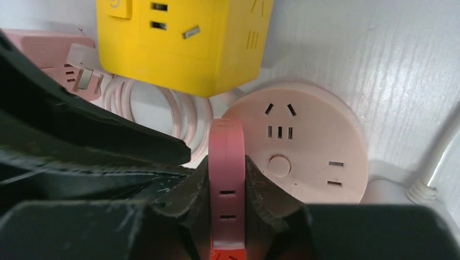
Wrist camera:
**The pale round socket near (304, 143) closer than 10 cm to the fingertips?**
yes

